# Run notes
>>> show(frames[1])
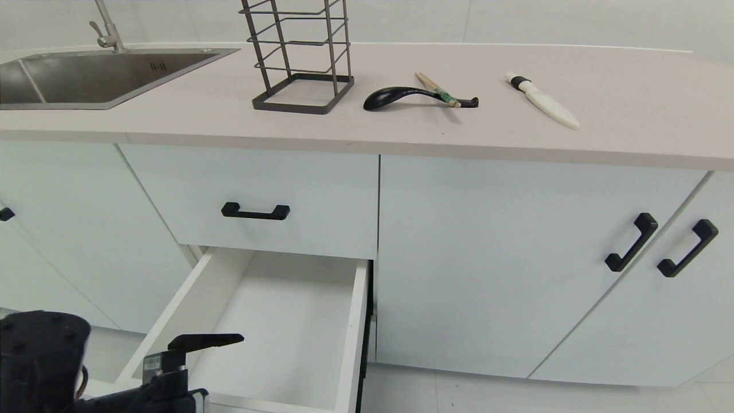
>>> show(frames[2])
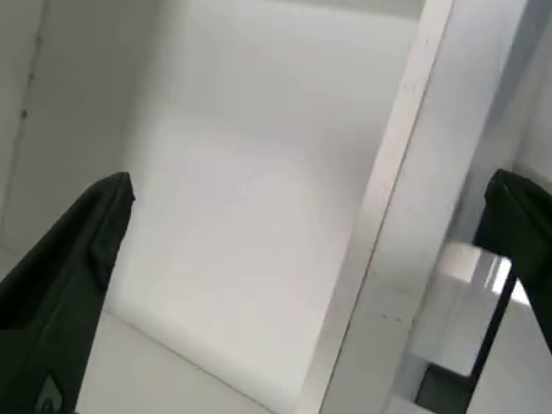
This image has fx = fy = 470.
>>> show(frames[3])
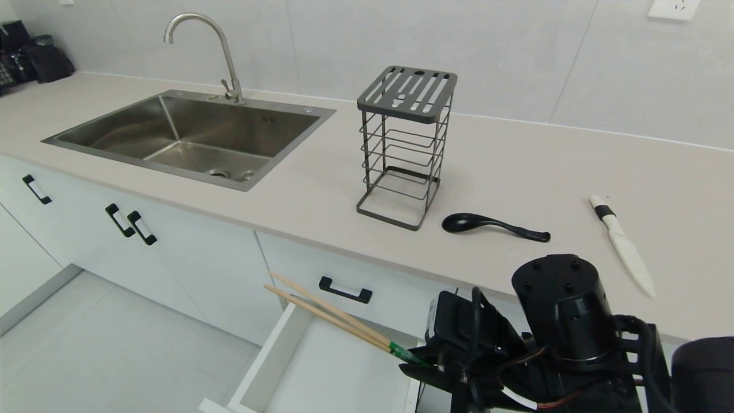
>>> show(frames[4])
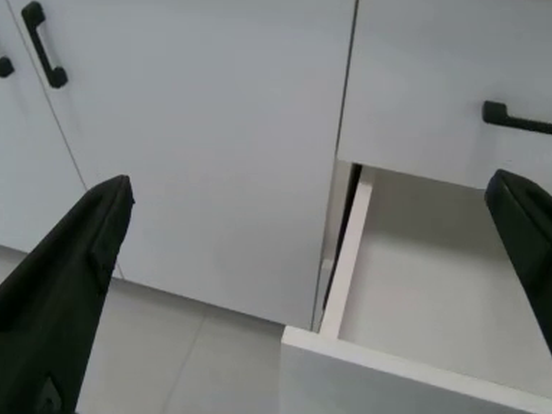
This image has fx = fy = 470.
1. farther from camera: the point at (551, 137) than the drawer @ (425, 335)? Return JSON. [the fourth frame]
{"result": false}
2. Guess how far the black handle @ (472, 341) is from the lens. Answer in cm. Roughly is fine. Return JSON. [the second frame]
{"result_cm": 25}
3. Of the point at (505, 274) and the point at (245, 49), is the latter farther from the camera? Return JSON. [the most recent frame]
{"result": false}
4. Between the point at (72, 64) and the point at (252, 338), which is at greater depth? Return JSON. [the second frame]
{"result": "point at (72, 64)"}
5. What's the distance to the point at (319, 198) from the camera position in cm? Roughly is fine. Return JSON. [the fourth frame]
{"result_cm": 59}
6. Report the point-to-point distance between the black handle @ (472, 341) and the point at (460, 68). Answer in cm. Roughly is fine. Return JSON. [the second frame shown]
{"result_cm": 17}
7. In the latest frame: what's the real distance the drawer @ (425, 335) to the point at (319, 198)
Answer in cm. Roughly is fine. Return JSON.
{"result_cm": 22}
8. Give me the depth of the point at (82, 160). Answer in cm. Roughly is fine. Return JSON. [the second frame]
{"result_cm": 46}
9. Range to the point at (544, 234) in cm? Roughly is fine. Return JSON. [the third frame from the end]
{"result_cm": 10}
